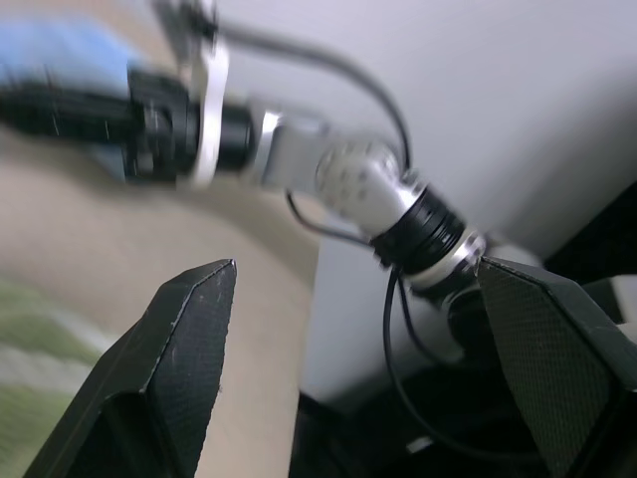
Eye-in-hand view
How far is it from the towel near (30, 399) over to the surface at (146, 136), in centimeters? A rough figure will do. 14
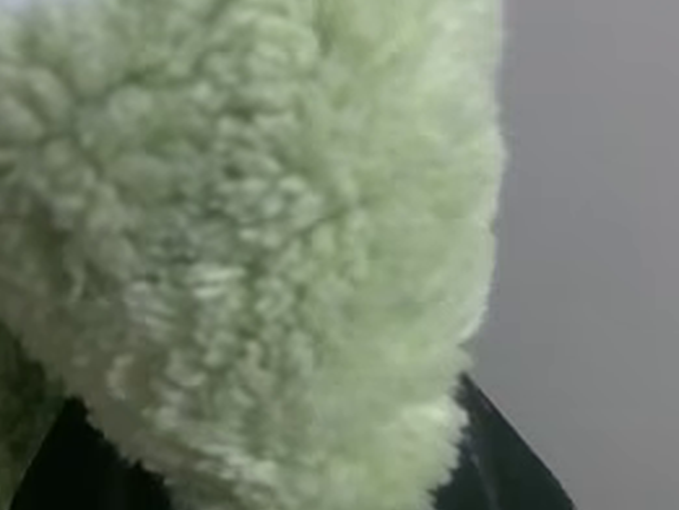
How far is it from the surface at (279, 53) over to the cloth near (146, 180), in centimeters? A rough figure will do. 1
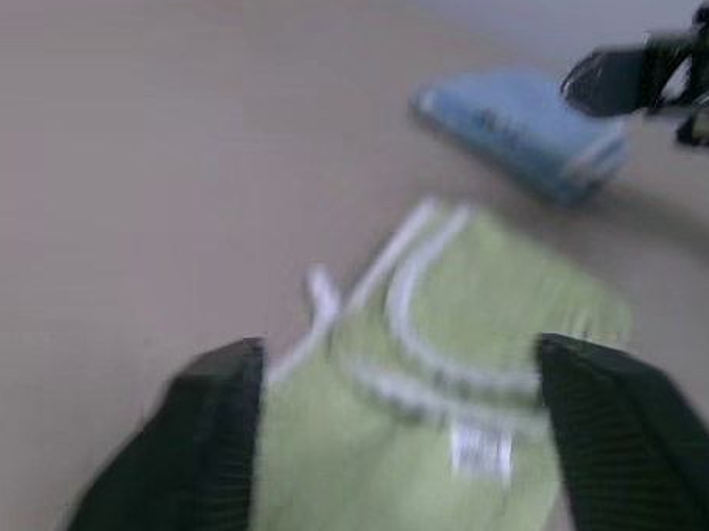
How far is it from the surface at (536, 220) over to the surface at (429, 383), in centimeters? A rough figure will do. 20
